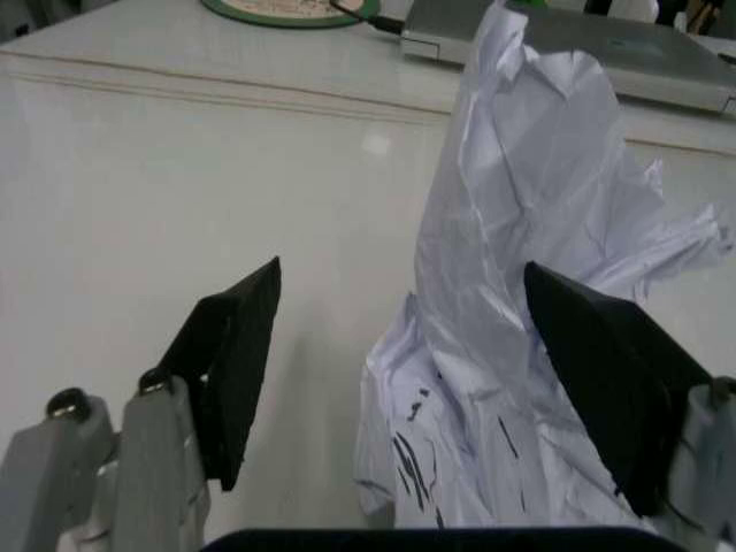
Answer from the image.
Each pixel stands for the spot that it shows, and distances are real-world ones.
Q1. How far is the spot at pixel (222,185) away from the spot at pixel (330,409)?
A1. 11.7 centimeters.

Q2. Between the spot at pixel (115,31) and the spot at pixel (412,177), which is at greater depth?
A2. The spot at pixel (115,31).

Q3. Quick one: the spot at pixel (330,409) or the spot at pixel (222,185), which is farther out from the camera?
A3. The spot at pixel (222,185).

